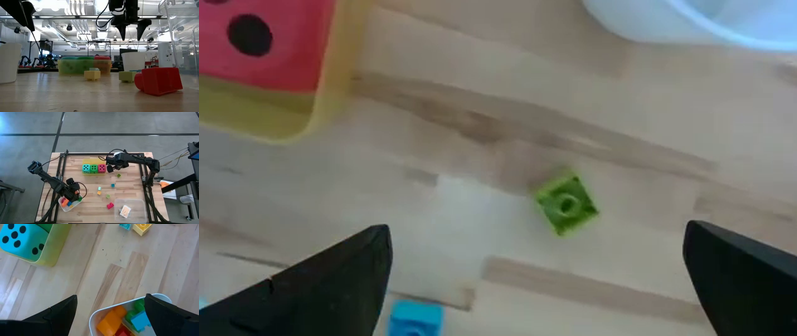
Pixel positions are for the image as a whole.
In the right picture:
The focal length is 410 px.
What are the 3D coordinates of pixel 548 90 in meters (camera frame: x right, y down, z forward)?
(0.032, -0.049, 0.260)

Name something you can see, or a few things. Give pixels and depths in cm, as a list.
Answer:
- small green plastic block (564,202): 25.3 cm
- small blue block (411,331): 25.7 cm

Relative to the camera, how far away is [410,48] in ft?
0.826

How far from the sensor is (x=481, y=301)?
0.915ft

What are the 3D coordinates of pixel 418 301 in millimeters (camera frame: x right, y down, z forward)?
(-53, 90, 276)

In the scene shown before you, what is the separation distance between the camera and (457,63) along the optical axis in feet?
0.836

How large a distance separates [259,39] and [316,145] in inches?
3.88

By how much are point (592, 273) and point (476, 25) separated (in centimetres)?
18.0

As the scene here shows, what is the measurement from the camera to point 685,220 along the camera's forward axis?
278 millimetres

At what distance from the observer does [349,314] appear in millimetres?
82

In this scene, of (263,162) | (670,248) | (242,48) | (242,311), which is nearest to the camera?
(242,311)

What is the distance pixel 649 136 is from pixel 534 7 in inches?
4.36

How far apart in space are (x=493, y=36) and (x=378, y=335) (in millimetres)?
212

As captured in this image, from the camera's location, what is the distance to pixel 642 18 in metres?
0.204

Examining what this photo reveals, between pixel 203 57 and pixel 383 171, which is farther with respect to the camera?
pixel 383 171

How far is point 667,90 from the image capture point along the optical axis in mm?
264

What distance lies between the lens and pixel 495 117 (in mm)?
261

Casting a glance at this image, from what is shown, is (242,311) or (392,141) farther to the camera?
(392,141)
